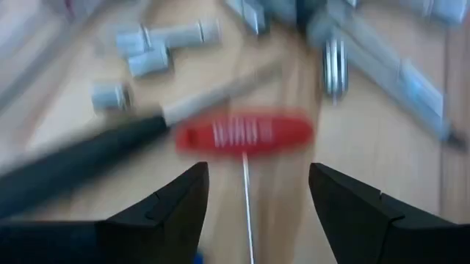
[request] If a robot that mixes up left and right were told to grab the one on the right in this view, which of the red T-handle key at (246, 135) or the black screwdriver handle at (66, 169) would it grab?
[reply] the black screwdriver handle
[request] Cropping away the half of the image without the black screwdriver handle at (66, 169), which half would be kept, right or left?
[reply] left
